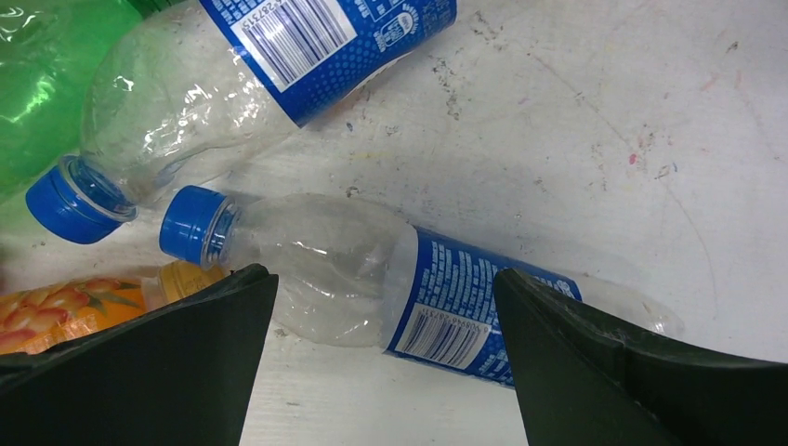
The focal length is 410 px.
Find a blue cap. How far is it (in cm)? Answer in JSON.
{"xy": [198, 203], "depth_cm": 15.3}
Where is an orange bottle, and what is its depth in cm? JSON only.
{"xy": [50, 315], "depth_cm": 14.3}
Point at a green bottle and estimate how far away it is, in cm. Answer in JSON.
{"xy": [59, 32], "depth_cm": 13.5}
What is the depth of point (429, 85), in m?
0.192
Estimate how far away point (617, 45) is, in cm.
19.8
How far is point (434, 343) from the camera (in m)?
0.155
